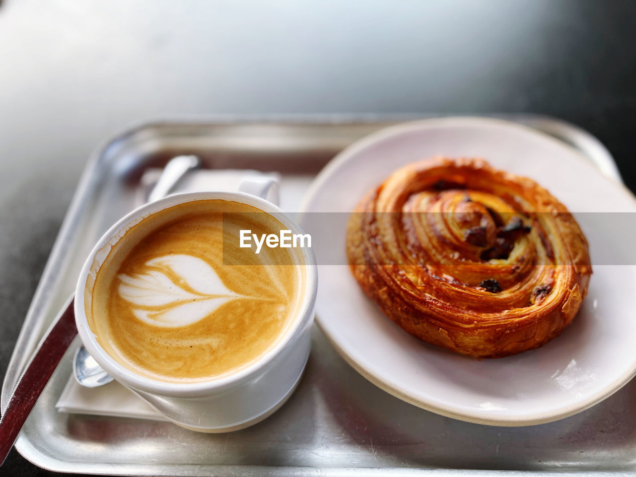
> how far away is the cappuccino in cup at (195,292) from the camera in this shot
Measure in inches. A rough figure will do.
10 inches
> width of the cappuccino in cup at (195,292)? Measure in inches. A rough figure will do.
3 inches
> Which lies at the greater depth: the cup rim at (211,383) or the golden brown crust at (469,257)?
the golden brown crust
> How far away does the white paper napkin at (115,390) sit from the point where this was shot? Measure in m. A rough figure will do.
0.28 metres
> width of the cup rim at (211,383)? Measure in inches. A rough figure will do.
3 inches
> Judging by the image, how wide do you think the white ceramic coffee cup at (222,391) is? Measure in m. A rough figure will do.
0.09 metres
